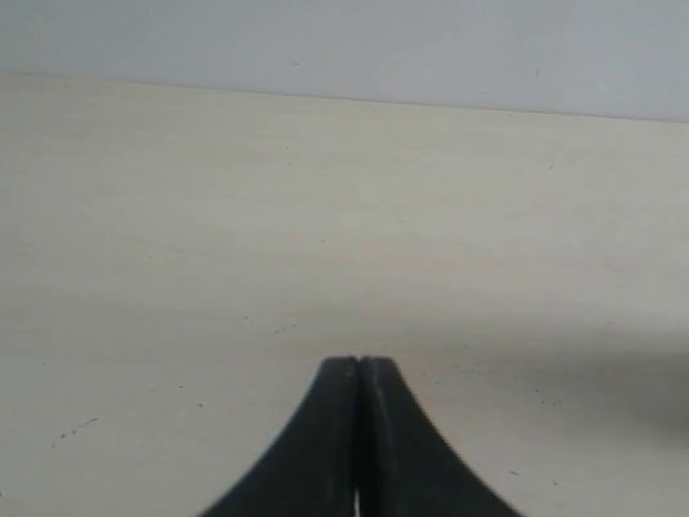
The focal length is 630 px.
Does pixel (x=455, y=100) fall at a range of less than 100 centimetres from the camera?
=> yes
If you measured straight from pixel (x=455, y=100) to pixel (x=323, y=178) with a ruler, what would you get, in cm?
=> 22.0
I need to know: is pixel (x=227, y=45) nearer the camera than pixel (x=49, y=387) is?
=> no
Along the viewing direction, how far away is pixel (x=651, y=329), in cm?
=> 40.8
